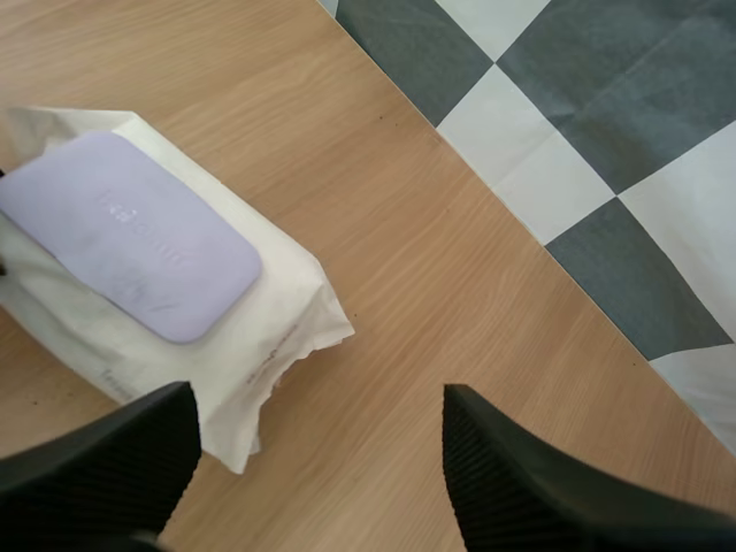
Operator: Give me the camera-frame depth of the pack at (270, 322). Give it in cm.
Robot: ~22.9 centimetres
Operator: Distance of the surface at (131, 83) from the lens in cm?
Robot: ~32.2 centimetres
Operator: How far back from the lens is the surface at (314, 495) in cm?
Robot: ~27.2 centimetres
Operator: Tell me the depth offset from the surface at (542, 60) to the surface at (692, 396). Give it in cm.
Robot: ~7.0 centimetres
